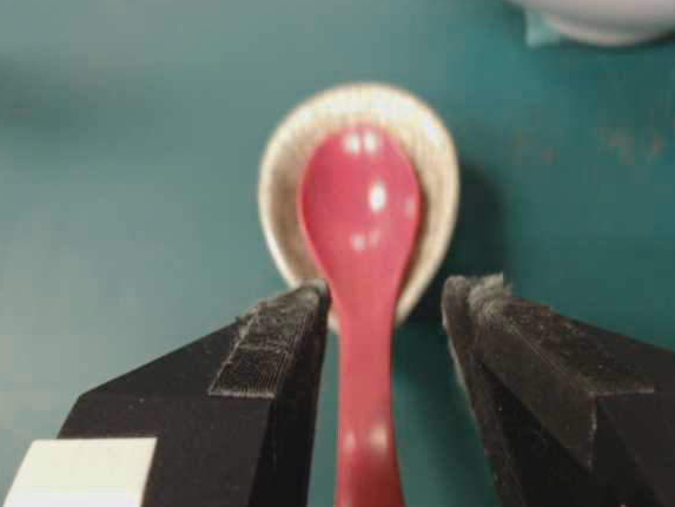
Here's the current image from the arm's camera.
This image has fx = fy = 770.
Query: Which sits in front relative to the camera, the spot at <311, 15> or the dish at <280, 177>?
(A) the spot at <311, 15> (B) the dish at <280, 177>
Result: B
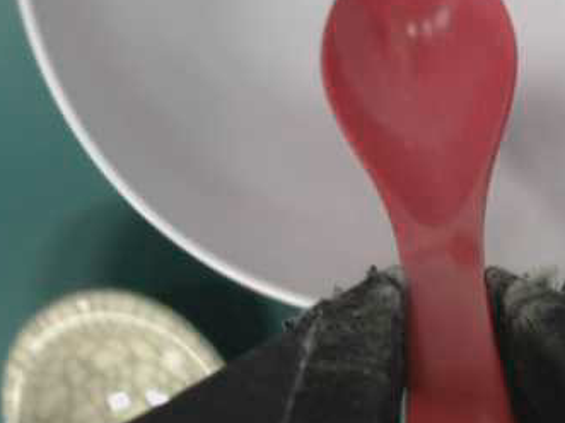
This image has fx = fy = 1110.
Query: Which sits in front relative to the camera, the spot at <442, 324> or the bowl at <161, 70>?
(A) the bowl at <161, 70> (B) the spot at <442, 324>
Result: B
